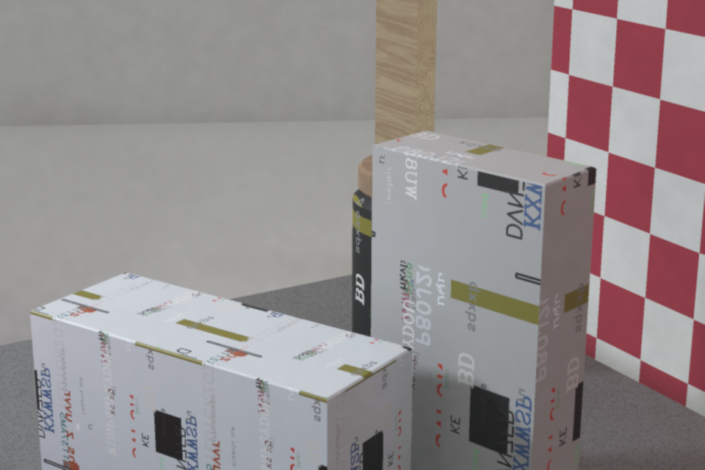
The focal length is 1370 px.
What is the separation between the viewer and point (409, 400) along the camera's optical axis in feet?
1.961

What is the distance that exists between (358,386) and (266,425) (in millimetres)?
42

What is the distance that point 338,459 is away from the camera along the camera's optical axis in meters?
0.557

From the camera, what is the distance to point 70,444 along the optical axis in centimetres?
64.1

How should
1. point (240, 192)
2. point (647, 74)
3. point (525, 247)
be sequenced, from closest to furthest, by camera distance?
point (525, 247)
point (647, 74)
point (240, 192)

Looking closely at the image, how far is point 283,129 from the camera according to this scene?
13.335 feet

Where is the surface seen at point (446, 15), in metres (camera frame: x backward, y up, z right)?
(-4.100, 0.657, 0.283)

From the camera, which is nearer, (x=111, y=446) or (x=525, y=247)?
(x=525, y=247)

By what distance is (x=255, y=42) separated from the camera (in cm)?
407.7

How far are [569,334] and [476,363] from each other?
0.137 ft

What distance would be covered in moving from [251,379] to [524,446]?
0.400ft

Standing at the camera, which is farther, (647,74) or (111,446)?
(647,74)

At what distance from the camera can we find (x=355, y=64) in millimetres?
4124

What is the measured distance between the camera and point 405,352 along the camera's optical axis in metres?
0.588

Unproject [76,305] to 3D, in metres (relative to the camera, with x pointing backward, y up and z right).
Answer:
(-0.638, -0.033, -0.129)

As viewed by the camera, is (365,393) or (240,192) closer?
(365,393)

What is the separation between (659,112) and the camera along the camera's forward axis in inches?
35.87

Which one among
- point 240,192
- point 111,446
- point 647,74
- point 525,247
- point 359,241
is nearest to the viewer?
point 525,247

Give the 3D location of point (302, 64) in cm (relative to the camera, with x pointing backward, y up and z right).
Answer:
(-411.0, 51.1, -15.1)

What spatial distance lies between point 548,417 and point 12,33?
3.650m

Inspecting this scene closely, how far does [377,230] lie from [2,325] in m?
2.093

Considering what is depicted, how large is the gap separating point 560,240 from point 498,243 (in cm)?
2.6

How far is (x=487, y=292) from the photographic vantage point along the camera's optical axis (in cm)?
58.1
